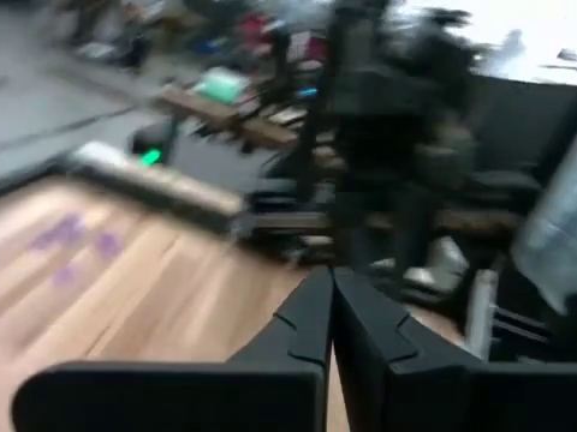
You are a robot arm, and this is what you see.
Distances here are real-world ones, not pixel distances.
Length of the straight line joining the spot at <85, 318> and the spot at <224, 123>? 1.30 m
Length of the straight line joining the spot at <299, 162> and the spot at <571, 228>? 2.38 m
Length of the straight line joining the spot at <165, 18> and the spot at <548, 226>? 5.11 m
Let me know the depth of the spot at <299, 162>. 0.58 m
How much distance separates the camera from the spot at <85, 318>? 0.40 m
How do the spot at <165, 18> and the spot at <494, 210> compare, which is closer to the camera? the spot at <494, 210>
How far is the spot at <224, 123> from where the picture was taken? 1.60 m
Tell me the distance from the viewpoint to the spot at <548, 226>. 2.46 m
